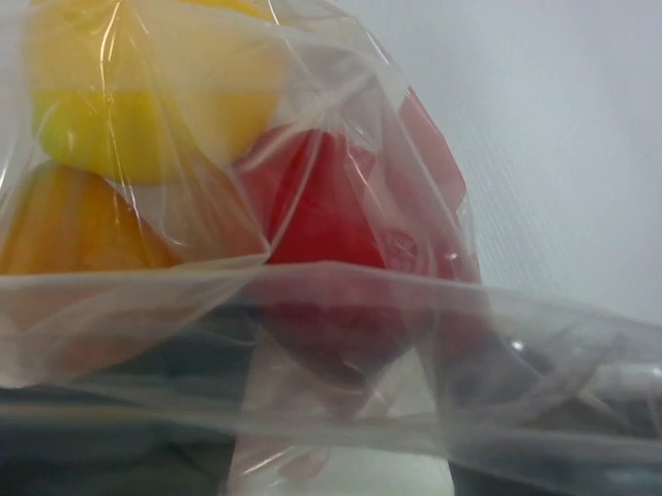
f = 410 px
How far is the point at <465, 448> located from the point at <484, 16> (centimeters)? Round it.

Close to 20cm.

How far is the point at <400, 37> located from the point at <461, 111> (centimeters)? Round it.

Close to 5cm.

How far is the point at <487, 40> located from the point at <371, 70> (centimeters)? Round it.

Close to 7cm.

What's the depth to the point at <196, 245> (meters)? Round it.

Close to 0.16m.

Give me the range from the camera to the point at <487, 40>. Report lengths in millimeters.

I'd say 205mm.

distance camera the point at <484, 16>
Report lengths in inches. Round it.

8in, roughly.

